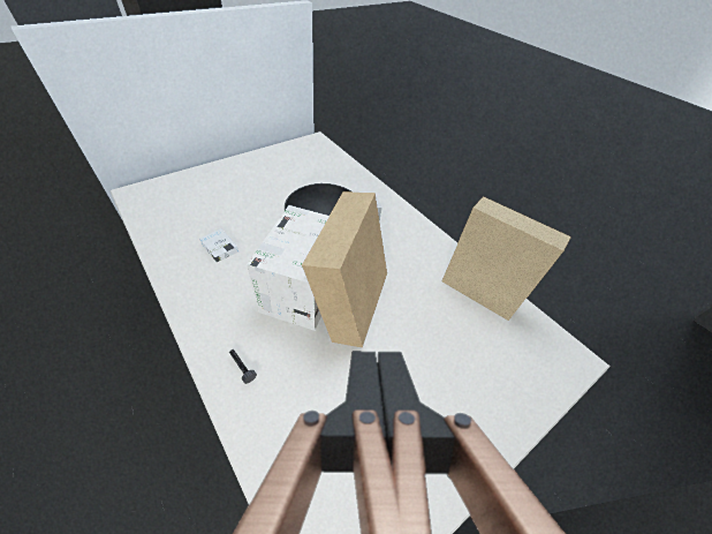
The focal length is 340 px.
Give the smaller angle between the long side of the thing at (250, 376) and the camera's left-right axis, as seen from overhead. 49°
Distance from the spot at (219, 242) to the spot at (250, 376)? 26 cm
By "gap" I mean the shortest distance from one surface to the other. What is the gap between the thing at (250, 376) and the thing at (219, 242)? 18 cm
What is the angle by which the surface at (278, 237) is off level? 0°
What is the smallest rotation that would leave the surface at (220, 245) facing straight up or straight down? 0°
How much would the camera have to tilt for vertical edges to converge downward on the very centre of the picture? 42°
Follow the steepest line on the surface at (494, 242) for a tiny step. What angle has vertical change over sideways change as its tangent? 90°
